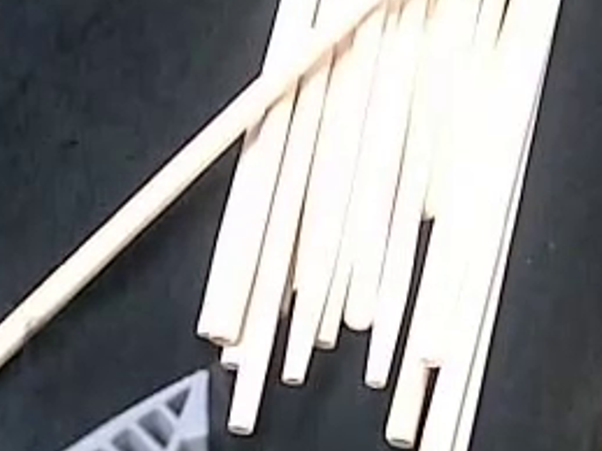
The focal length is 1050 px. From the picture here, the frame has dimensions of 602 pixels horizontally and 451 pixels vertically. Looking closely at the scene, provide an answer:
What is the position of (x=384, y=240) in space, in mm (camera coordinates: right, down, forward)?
(17, 3, 207)

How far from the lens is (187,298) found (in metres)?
0.20

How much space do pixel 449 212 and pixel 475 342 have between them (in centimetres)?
2.8

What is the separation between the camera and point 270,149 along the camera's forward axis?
0.21 metres

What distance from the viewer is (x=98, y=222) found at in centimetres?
20.8

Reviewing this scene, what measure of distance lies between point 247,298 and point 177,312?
0.01 m

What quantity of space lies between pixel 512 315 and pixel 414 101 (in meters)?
0.05

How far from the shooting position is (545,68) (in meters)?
0.24

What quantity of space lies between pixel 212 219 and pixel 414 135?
0.151 ft

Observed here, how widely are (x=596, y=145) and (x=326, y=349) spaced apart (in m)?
0.08

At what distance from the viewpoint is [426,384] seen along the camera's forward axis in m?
0.20

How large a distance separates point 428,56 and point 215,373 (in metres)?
0.09

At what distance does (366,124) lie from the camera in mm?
219

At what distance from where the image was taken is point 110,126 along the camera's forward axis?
22.0 cm

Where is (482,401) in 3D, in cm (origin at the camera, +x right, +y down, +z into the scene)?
(3.5, 3.4, 20.1)

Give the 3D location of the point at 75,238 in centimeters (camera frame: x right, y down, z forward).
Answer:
(-4.4, 0.3, 20.6)

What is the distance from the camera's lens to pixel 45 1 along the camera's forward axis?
9.18 inches

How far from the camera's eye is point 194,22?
237mm
